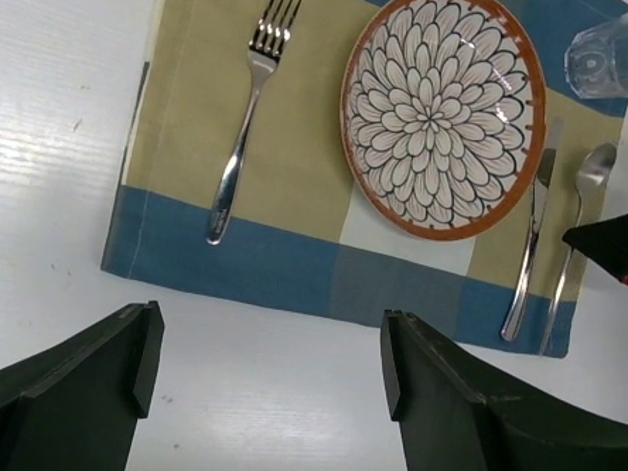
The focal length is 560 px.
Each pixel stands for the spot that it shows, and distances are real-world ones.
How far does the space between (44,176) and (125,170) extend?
0.174 ft

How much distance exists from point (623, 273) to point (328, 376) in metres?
0.266

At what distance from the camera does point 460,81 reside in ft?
1.623

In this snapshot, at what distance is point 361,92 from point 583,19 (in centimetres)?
26.5

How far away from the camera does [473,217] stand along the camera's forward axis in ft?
1.611

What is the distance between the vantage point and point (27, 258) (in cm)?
36.9

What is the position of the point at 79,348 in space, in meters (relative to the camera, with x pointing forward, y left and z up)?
(0.108, 0.047, -0.023)

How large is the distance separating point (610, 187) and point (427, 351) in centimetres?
57.1

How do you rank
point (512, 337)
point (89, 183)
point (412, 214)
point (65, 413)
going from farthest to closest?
1. point (512, 337)
2. point (412, 214)
3. point (89, 183)
4. point (65, 413)

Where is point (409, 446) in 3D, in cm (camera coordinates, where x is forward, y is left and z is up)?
(12.6, -2.2, -4.8)

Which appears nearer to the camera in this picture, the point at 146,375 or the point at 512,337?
the point at 146,375

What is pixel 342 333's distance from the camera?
47.9cm

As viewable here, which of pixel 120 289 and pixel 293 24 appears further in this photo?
pixel 293 24

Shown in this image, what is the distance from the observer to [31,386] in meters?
0.088

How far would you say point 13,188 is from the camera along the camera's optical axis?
1.187ft

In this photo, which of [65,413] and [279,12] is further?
[279,12]

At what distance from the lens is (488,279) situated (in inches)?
21.08

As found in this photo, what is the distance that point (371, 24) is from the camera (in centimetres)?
42.2

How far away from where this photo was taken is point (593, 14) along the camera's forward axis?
55.9 cm

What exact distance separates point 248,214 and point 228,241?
26 mm

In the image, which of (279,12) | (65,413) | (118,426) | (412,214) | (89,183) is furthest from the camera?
(412,214)

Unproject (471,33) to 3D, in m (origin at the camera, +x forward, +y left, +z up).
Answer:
(0.483, -0.134, 0.171)

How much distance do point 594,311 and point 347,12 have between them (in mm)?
412
